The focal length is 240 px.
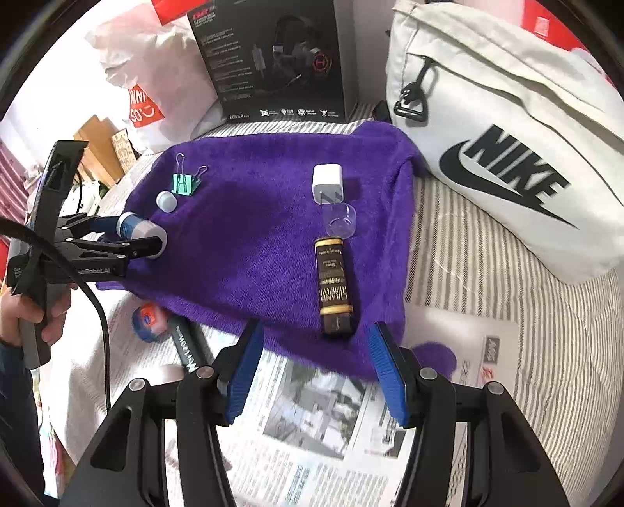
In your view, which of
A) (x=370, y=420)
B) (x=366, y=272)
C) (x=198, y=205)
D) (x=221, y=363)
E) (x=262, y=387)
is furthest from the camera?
(x=198, y=205)

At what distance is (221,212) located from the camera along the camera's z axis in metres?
0.238

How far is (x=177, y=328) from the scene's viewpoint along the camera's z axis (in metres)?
0.175

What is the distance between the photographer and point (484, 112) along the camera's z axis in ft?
0.421

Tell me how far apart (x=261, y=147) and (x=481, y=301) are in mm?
277

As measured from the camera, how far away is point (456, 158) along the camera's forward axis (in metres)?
0.176

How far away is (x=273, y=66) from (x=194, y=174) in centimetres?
18.7

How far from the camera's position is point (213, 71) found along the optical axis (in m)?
0.252

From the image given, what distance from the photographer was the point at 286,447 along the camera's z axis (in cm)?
13.3

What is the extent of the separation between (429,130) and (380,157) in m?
0.058

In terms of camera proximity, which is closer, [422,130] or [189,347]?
[189,347]

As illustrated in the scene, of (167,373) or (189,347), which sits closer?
(167,373)

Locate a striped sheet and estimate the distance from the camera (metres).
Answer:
[468, 273], 0.176 metres

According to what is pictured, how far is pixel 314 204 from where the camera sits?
22.4 centimetres

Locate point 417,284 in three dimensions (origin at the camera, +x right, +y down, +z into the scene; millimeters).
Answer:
(80, 15, 179)

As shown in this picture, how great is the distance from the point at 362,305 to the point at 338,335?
0.029m

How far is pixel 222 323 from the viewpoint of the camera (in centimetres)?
14.6

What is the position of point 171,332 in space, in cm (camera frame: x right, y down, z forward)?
(-12.7, 5.8, 17.6)
